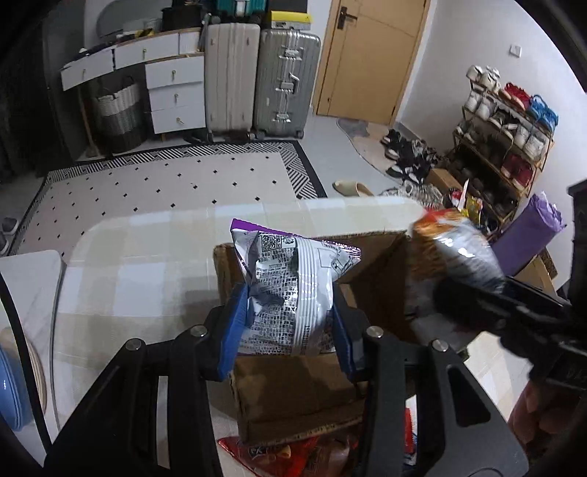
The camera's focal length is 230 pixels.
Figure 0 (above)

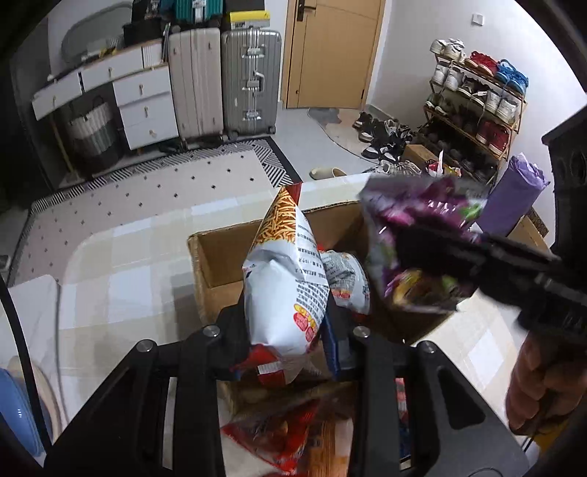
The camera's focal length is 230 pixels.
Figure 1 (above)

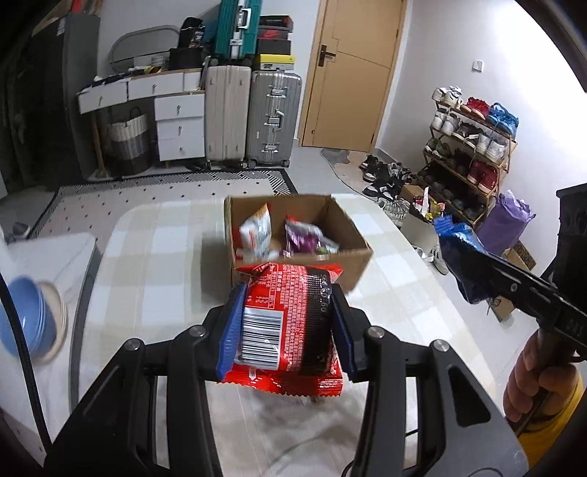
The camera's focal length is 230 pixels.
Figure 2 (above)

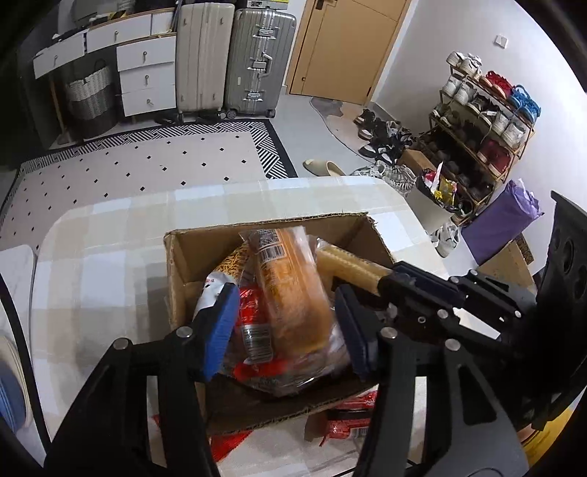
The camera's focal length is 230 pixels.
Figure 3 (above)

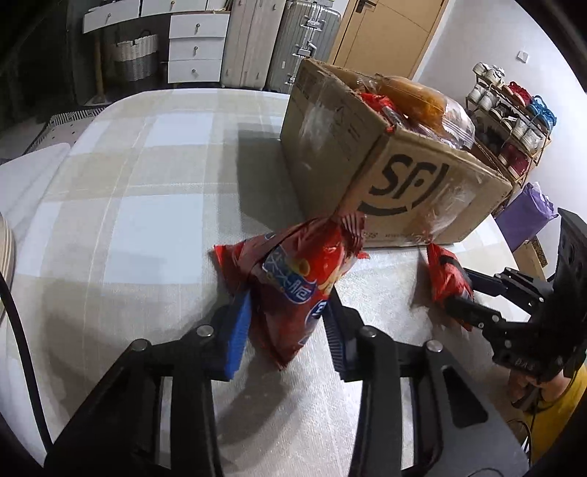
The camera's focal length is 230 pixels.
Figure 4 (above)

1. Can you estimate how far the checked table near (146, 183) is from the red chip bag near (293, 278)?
15.8 centimetres.
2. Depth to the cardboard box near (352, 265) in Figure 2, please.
34.5 centimetres.
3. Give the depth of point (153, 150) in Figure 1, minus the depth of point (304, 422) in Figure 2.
122.3 centimetres.
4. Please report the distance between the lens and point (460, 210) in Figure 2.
139.1 centimetres.
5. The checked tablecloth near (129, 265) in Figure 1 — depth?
30.5 centimetres.
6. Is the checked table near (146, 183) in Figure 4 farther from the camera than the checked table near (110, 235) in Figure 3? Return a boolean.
False
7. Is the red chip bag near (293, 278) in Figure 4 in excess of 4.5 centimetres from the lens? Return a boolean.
True
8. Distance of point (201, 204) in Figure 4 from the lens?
16.8 centimetres.
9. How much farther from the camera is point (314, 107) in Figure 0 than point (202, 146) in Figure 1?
56.0 centimetres.
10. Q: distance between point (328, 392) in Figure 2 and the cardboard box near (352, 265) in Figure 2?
26.8 centimetres.
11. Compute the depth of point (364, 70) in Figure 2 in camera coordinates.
197.2 centimetres.
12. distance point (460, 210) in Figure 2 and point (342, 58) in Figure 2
190.2 centimetres.
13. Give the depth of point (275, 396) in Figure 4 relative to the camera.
10.0 centimetres.
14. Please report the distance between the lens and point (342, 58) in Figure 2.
182.5 centimetres.
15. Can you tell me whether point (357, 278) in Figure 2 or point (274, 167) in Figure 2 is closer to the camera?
Point (357, 278) in Figure 2.
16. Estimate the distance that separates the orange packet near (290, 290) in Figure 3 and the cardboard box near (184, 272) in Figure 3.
12.5 centimetres.
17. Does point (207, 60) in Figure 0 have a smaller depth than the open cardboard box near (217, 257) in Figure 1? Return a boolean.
False
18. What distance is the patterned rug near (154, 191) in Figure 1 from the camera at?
115.1 centimetres.
